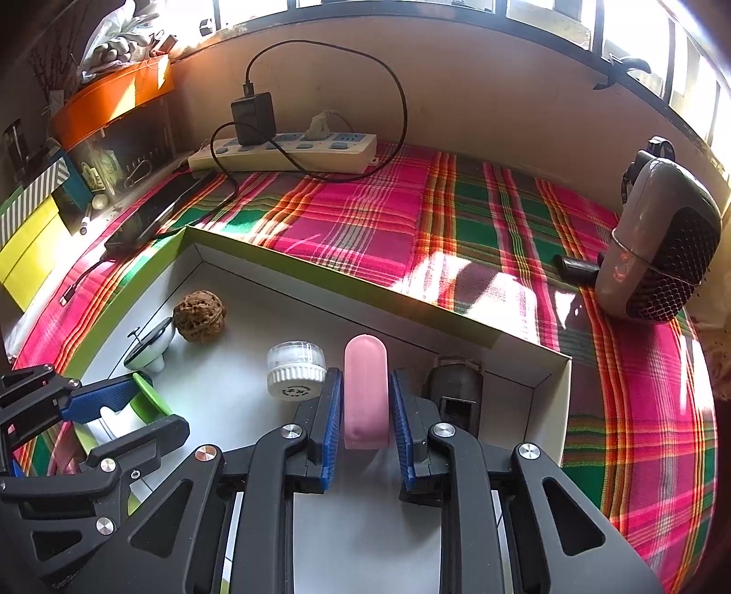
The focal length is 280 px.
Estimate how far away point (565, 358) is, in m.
0.101
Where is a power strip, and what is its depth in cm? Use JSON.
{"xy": [259, 158], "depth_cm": 28.3}
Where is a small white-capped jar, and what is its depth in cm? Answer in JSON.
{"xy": [295, 370], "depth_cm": 10.9}
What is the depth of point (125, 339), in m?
0.136
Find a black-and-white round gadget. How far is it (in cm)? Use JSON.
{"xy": [153, 349], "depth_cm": 11.3}
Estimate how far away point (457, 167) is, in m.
0.300
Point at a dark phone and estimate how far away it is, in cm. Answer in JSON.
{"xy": [155, 214], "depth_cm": 22.6}
